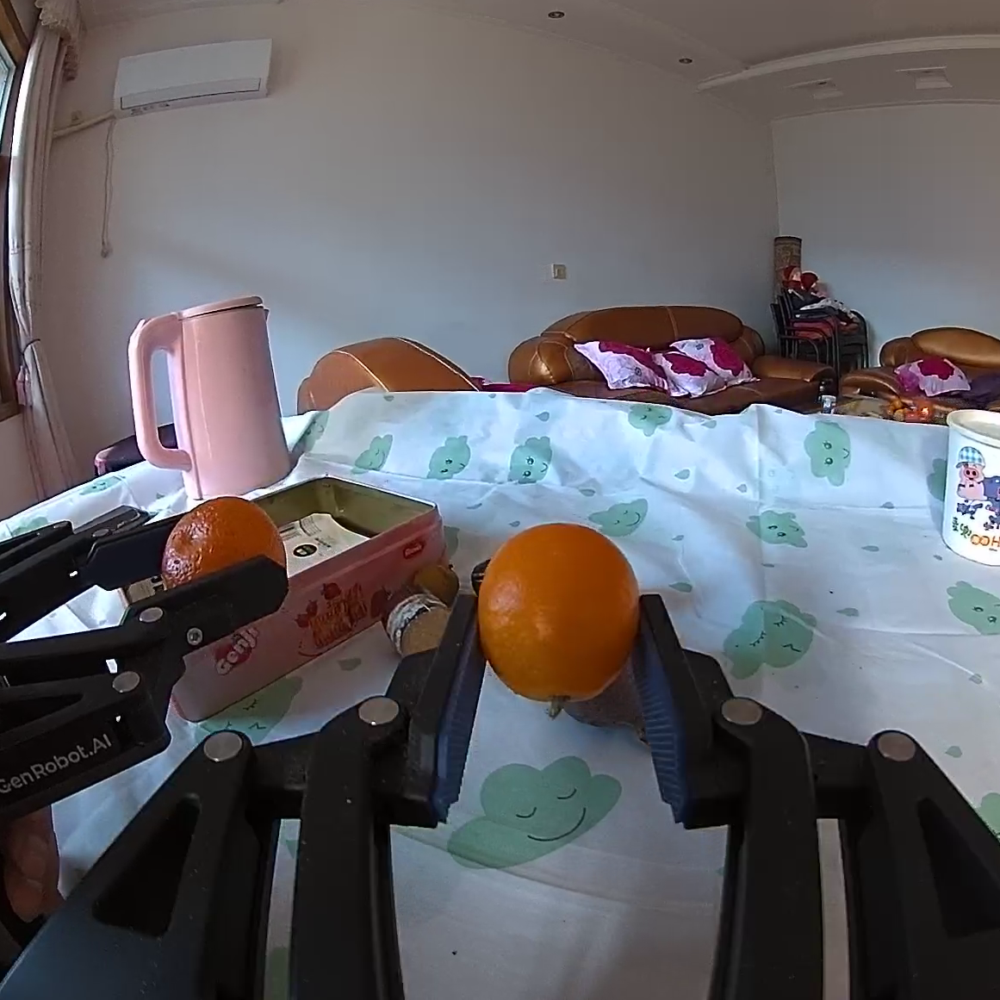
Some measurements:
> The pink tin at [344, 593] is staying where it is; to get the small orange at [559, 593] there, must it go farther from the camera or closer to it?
farther
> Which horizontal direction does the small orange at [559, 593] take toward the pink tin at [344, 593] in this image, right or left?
left
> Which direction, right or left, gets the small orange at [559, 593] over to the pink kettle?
left
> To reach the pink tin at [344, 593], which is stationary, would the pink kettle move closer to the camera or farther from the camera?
closer
